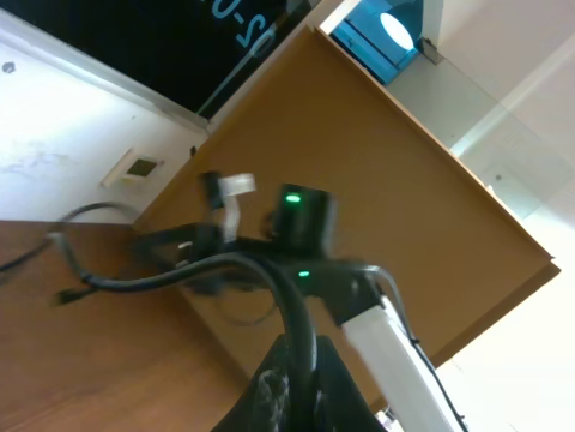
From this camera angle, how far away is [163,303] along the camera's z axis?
105.8 centimetres

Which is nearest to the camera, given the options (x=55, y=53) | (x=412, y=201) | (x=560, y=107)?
(x=55, y=53)

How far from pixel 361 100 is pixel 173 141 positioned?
1.646ft

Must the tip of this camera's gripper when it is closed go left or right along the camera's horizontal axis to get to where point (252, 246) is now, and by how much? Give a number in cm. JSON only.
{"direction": "left", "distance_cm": 4.4}

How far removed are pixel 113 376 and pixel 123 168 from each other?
19.00 inches

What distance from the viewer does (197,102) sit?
1.076m

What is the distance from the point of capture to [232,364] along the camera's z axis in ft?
3.556

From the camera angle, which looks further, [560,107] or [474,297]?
[560,107]

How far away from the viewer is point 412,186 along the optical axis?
0.915m

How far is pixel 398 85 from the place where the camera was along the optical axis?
1.992m

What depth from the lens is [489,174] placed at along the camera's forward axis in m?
1.858

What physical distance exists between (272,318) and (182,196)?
448 mm

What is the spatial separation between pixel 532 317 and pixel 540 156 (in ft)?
2.568

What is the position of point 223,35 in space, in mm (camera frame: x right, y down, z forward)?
(-153, -433, 942)

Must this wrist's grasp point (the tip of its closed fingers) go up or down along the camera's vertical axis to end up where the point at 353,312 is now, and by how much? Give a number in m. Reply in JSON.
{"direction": "down", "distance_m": 0.069}

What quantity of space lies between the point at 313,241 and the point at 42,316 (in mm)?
600

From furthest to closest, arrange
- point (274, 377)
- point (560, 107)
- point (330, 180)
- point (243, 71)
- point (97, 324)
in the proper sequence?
1. point (560, 107)
2. point (243, 71)
3. point (330, 180)
4. point (97, 324)
5. point (274, 377)

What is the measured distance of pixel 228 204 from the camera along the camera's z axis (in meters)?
0.440

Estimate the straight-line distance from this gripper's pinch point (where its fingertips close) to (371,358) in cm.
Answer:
34.9

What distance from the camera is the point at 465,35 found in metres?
1.868

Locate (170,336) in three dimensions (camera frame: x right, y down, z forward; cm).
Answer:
(-28.7, 29.8, 97.8)

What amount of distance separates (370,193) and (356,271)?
1.884 feet

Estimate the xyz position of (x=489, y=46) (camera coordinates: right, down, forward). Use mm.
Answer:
(988, -829, 1833)

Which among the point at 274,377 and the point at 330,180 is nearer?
the point at 274,377

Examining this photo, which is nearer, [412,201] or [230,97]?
[412,201]

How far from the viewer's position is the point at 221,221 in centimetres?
43.9

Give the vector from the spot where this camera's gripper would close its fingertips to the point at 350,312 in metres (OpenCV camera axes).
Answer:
(0.063, 0.069, 0.319)
